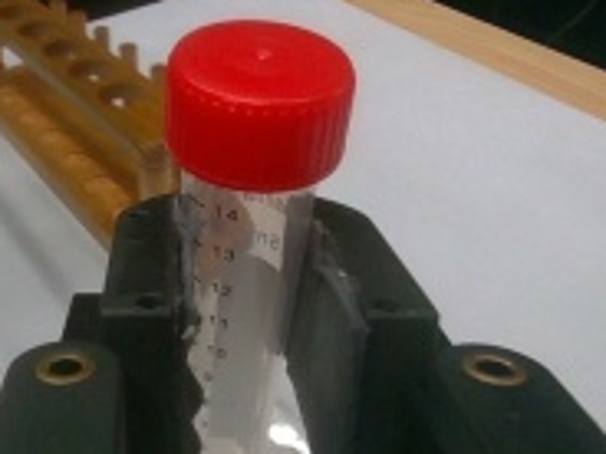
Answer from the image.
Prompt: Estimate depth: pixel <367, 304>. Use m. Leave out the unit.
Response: 0.074

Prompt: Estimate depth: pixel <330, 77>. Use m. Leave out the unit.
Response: 0.066

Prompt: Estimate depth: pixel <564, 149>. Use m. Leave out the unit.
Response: 0.455

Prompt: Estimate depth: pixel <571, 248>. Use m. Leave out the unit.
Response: 0.385

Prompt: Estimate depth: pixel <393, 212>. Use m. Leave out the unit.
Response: 0.397

